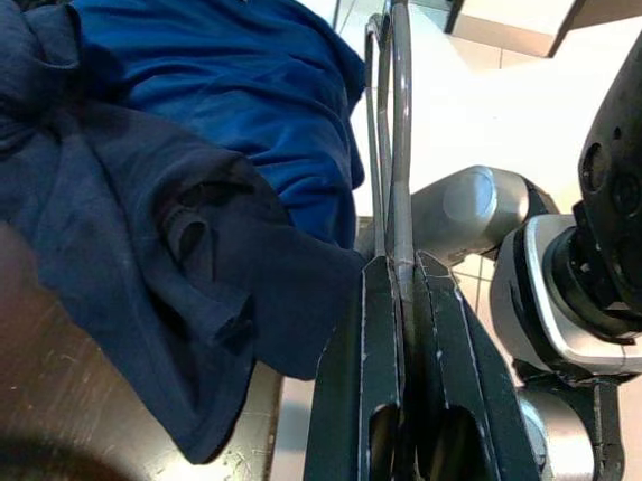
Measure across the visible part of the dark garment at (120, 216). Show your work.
Physical size ≈ 12.4 cm
Endpoints: (42, 281), (208, 144)
Size in the image = √((208 - 42)² + (281 - 144)²) = 215 px
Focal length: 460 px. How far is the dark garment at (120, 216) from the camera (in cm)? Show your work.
Distance from the camera = focal length × physical size / size in the image = 460 × 12.4 / 215 = 26.5 cm
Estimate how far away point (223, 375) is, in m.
0.24
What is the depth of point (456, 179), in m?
0.44
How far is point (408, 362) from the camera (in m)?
0.08
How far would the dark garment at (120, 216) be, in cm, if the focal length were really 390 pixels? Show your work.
Distance from the camera = focal length × physical size / size in the image = 390 × 12.4 / 215 = 22.5 cm
